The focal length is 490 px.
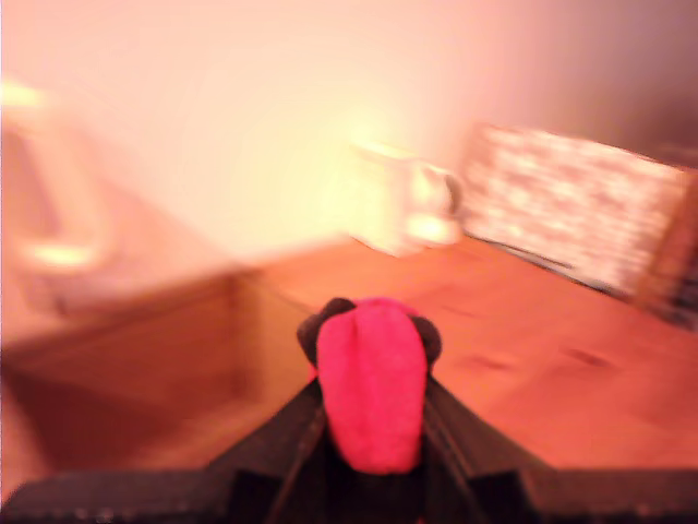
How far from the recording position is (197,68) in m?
0.544

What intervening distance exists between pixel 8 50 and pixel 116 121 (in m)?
0.108

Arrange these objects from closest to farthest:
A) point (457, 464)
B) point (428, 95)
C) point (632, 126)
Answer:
point (457, 464) → point (428, 95) → point (632, 126)

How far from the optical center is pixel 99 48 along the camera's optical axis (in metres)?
0.481

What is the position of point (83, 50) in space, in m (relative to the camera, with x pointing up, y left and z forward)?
(0.207, 0.258, 0.474)

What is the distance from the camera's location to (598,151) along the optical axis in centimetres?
68.7

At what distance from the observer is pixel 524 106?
0.898m

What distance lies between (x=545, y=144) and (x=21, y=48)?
2.152 feet

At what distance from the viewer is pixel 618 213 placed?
26.69 inches

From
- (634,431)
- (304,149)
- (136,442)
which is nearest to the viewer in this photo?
(136,442)

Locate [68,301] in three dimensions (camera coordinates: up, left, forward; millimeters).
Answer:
(-41, 323, 563)

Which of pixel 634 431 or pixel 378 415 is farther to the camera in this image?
pixel 634 431

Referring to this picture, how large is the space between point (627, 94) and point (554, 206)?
55.5cm

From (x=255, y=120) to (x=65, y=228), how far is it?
266mm

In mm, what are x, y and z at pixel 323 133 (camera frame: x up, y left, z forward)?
(181, 40, 674)

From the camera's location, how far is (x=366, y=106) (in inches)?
27.48

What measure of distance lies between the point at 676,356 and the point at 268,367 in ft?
1.548

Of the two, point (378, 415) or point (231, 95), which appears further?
point (231, 95)

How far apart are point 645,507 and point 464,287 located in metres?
0.623

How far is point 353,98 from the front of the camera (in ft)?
2.233

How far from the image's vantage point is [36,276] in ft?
1.363

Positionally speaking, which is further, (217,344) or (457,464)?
(217,344)

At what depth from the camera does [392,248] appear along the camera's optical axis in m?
0.732
